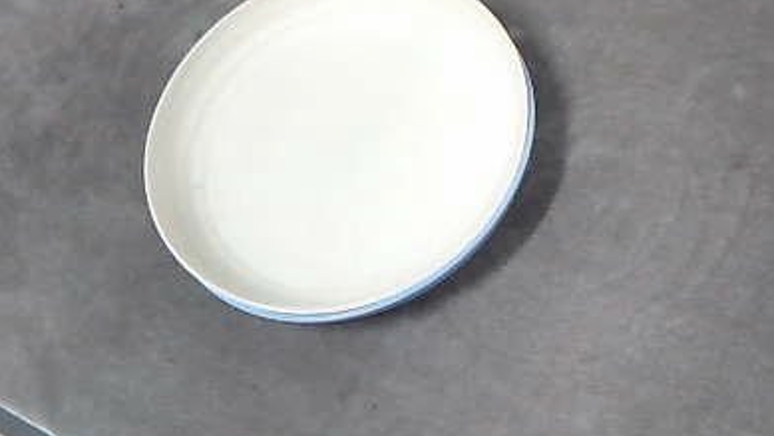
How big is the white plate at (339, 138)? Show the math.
True size ≈ 20.1 cm
Opposite edges: (173, 253), (506, 31)
Size in the image = √((506 - 173)² + (253 - 31)²) = 400 px
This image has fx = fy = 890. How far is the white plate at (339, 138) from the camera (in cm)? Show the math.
Distance from the camera = focal length × true size / size in the image = 890 × 20.1 / 400 = 44.7 cm
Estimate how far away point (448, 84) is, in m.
0.469
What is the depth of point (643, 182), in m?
0.427
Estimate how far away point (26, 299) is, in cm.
50.4
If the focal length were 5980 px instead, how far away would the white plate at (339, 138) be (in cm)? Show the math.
Distance from the camera = focal length × true size / size in the image = 5980 × 20.1 / 400 = 300.5 cm
